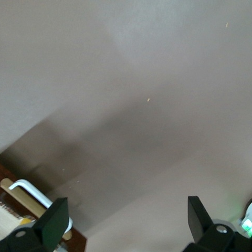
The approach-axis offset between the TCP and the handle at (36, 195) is 26.8 cm.
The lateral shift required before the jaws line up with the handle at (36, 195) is 21.8 cm left.
